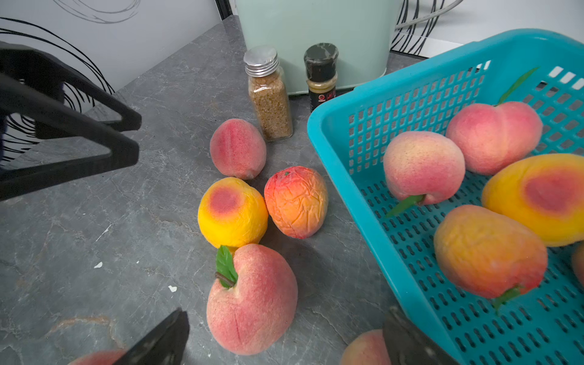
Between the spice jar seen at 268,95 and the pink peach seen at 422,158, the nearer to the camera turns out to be the pink peach.
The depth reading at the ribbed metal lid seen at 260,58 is 10 in.
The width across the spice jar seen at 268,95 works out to 2 in.
